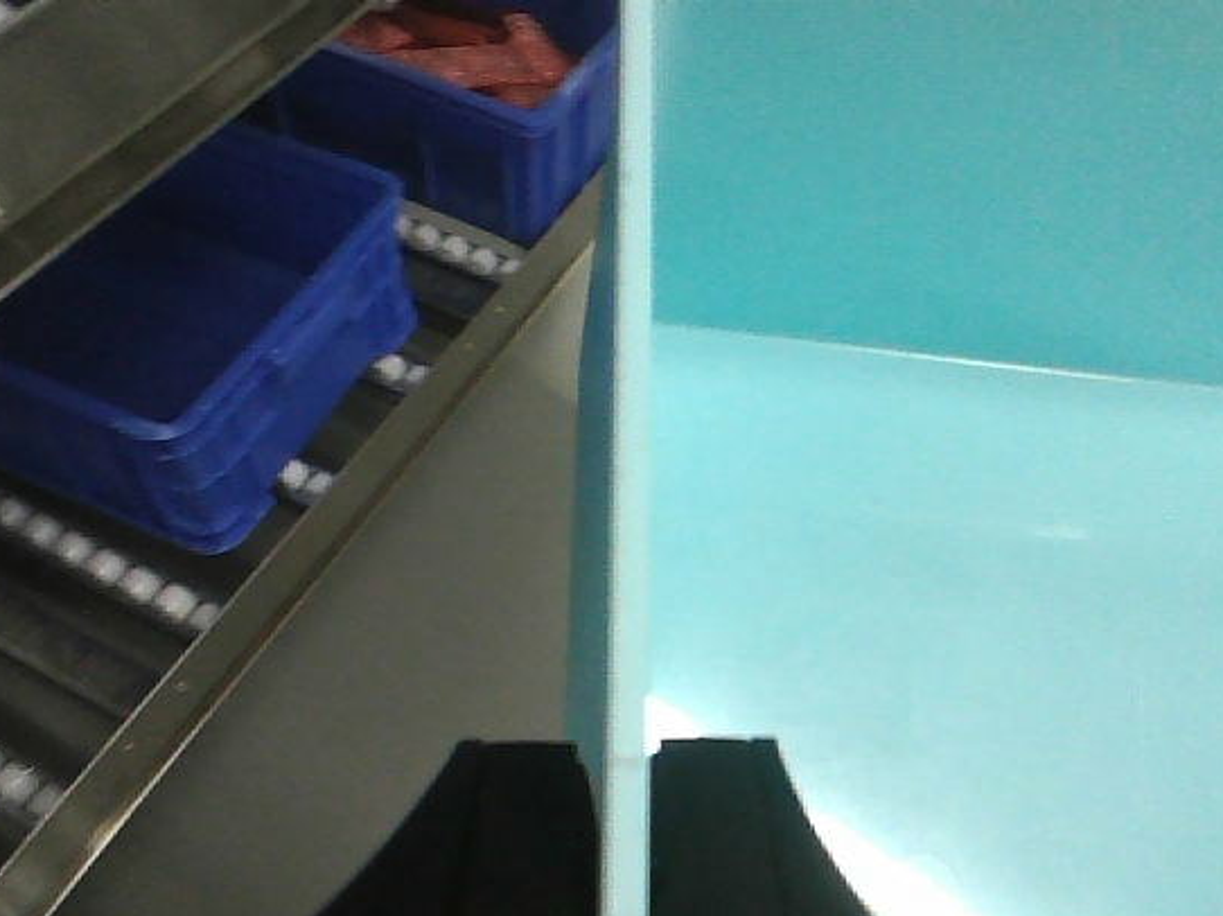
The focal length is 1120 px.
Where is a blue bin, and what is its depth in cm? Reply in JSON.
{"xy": [256, 271], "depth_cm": 106.4}
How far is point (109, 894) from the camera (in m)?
0.957
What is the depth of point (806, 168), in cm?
23.0
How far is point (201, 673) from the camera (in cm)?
99.7
